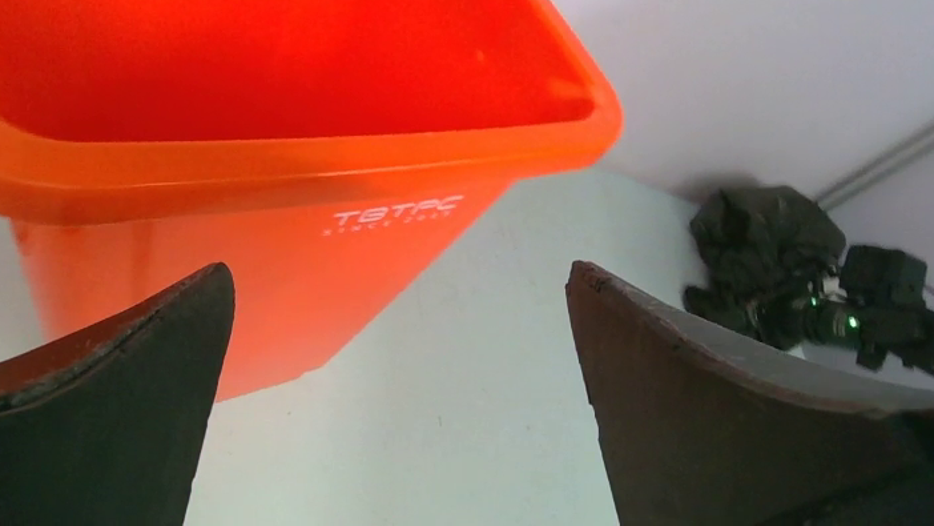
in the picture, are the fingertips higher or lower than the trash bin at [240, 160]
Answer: lower
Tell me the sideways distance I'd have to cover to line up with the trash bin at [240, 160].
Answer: left: 52 mm
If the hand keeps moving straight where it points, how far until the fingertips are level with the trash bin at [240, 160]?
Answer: 49 mm
